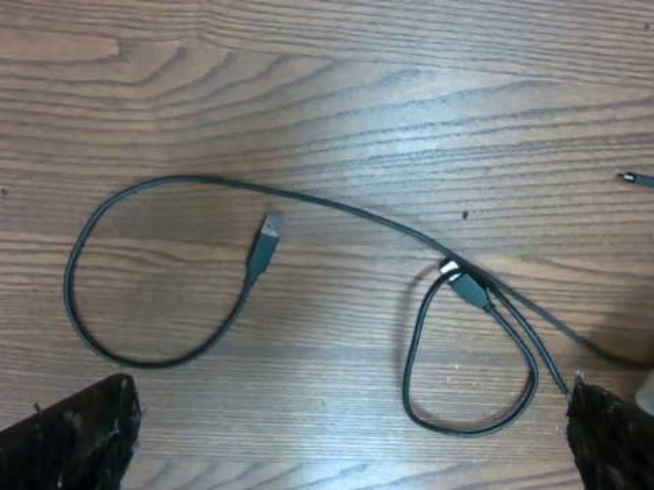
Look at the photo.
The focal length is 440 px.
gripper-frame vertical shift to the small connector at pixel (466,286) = Down 9.0 cm
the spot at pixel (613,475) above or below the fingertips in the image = Below
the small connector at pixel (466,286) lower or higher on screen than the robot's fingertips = Higher
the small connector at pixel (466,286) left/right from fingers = Right 7.4 cm
